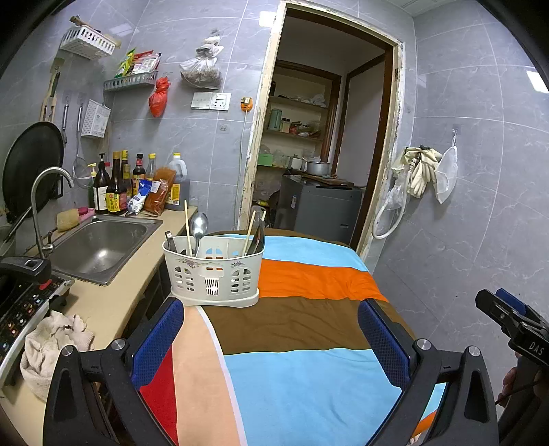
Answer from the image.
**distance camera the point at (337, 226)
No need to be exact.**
60 inches

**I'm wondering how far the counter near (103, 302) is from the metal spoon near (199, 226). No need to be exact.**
11 inches

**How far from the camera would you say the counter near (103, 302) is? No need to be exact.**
12 inches

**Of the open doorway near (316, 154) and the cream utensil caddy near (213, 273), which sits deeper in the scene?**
the open doorway

